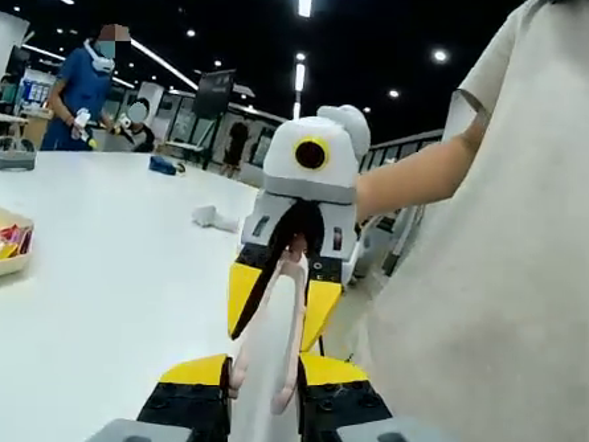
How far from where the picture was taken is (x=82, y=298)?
0.255m

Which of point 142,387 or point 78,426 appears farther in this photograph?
point 142,387

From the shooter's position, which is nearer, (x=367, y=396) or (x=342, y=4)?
(x=367, y=396)

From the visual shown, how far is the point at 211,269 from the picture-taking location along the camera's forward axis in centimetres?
48.7

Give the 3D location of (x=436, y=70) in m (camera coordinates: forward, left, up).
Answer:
(2.844, -1.851, 1.865)

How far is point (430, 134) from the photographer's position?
4.814 metres

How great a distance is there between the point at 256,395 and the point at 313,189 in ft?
0.676

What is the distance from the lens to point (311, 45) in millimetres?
3391

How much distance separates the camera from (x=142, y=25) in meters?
3.359

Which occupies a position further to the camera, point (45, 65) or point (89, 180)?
point (45, 65)

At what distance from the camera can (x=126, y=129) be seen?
148.4 centimetres

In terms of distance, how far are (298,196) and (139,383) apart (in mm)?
221

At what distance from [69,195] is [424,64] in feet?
12.149

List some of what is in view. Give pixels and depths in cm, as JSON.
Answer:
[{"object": "bench", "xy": [90, 335], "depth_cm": 21.2}]

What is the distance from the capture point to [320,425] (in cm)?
6.2

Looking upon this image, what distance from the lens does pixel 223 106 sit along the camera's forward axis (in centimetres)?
191.5

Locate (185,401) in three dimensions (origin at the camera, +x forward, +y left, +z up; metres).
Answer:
(0.069, 0.032, -0.057)

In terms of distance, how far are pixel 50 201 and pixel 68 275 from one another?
1.044 ft
